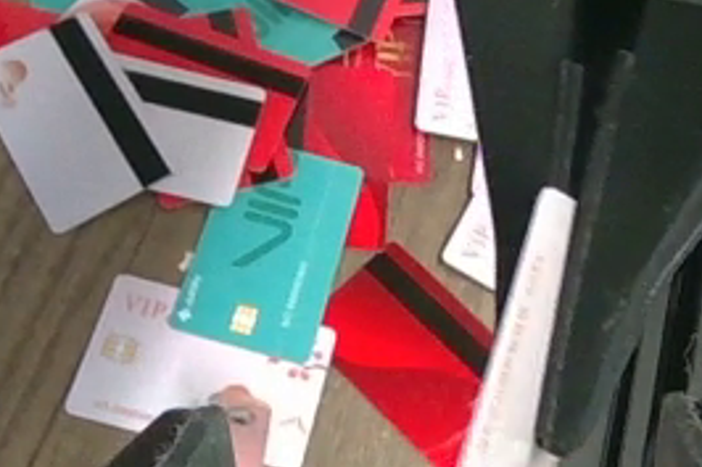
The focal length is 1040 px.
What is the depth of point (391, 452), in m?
0.37
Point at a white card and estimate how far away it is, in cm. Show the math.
Position in the image: (146, 370)
Edges: (90, 342), (316, 403)
Apparent size = sqrt((316 - 90)^2 + (403 - 342)^2) = 234 px
Physical size: about 8.5 cm
Distance = focal length * physical size / apparent size = 1040 * 8.5 / 234 = 37.8 cm
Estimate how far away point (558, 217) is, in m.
0.15
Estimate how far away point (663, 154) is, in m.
0.14
